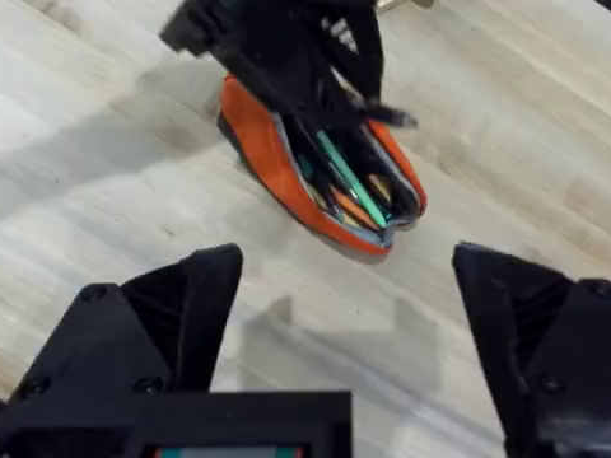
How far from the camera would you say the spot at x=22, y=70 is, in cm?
48.3 cm
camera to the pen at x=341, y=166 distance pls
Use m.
0.451 m
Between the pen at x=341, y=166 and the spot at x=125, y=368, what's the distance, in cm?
35.5 cm
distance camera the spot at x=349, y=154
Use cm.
46.0 cm
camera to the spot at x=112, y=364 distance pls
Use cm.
12.0 cm
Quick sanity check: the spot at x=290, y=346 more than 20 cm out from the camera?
yes
